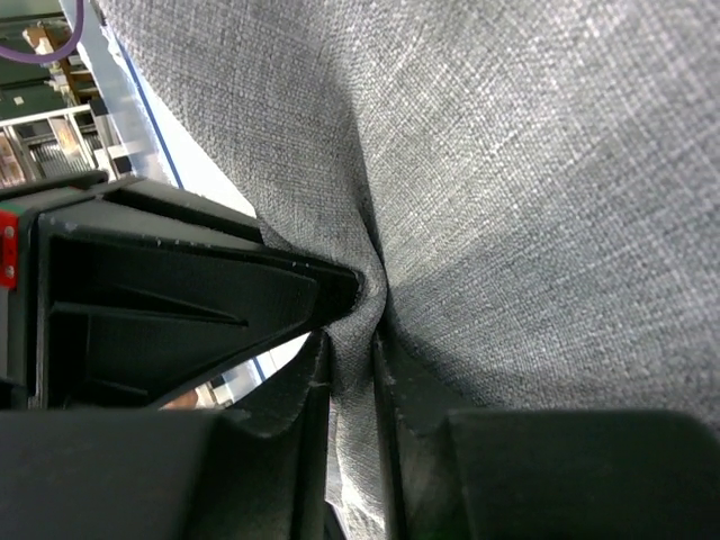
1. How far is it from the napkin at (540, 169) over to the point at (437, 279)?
Approximately 0.038 metres.
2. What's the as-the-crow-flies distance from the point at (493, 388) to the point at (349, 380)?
Approximately 0.045 metres.
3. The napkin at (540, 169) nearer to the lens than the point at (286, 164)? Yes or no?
Yes.
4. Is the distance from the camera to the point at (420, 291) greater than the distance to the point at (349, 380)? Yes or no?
No.
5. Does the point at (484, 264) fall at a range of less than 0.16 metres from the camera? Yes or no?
Yes.
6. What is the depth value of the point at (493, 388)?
Approximately 0.105 metres.
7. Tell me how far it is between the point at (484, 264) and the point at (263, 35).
Approximately 0.070 metres.
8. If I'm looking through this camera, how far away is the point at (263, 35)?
Approximately 0.097 metres.
